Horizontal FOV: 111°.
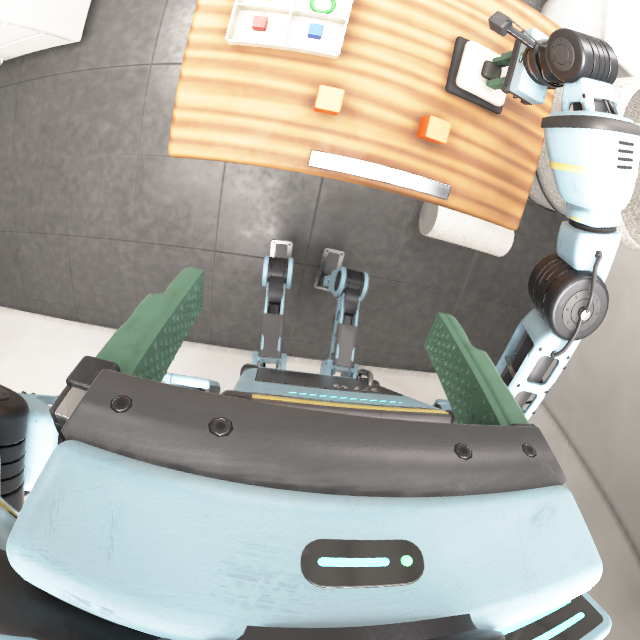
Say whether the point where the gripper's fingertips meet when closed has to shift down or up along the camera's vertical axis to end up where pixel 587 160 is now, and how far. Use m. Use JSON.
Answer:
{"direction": "up", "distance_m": 0.162}

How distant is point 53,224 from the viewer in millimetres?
1215

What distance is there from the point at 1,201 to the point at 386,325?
2.211m

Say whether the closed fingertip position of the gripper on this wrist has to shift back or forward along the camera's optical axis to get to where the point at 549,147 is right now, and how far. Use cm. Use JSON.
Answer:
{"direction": "forward", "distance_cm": 13.6}

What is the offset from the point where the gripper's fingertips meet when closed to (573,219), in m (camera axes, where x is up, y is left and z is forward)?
(0.117, -0.306, 0.152)

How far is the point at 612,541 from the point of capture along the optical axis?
828mm

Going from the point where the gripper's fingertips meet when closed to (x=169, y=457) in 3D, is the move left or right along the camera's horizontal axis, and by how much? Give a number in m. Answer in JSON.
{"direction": "left", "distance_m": 0.026}

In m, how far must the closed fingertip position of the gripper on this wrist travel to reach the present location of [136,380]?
0.101

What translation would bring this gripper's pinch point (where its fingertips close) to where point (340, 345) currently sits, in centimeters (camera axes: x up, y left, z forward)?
(-7.8, -5.8, 78.6)

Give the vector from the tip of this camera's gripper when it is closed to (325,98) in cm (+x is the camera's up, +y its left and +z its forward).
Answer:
(32.5, -0.7, 26.3)

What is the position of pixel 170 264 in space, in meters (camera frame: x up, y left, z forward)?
(0.254, 0.684, 1.390)

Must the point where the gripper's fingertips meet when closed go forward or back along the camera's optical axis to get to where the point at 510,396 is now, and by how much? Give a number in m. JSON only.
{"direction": "back", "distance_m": 0.049}

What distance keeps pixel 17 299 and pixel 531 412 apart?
2.351 meters

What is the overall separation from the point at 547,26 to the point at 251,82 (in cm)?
61.0

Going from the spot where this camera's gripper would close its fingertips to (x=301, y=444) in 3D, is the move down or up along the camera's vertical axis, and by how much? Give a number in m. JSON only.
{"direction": "down", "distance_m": 0.028}

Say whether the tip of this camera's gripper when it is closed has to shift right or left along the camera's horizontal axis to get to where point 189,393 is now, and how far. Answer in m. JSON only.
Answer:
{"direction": "left", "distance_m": 0.027}

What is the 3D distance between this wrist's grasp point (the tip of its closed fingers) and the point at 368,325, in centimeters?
148.7

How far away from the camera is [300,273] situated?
1461 mm

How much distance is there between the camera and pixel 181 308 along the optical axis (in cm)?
11.6

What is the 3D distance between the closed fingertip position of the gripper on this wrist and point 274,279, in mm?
817
